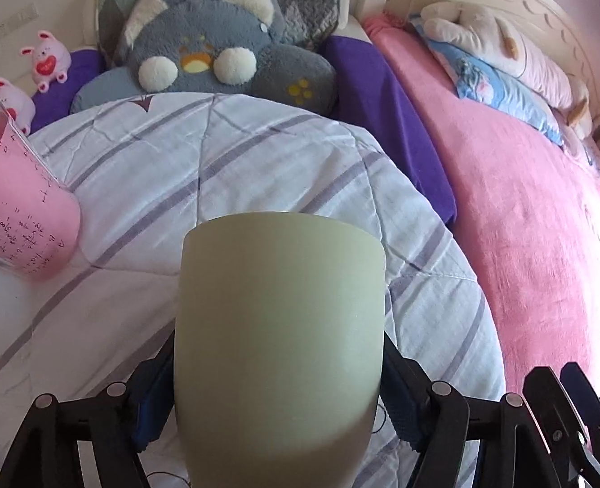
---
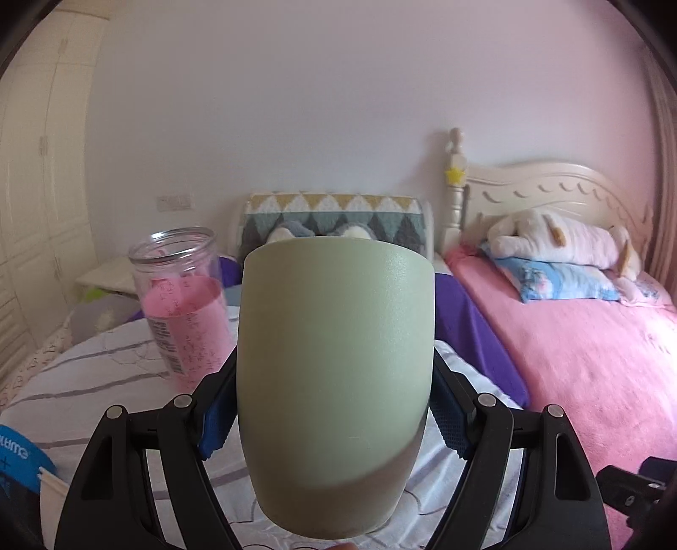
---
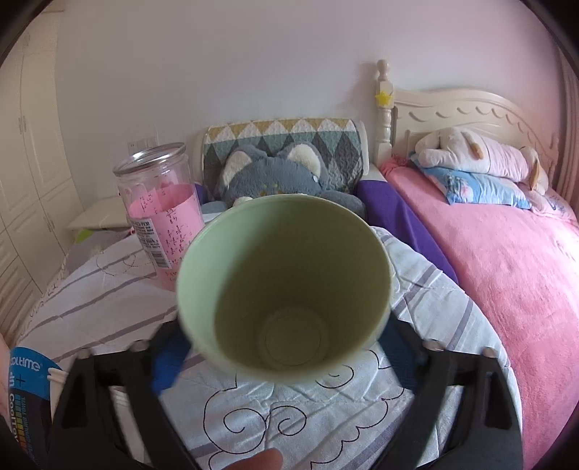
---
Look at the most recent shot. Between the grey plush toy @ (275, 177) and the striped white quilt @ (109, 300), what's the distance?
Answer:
0.653 meters
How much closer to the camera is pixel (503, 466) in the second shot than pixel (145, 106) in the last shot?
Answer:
0.891 meters
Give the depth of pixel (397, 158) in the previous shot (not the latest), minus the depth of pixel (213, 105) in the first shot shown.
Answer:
0.768 meters
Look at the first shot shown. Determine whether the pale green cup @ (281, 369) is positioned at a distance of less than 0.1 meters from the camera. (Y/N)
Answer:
Y
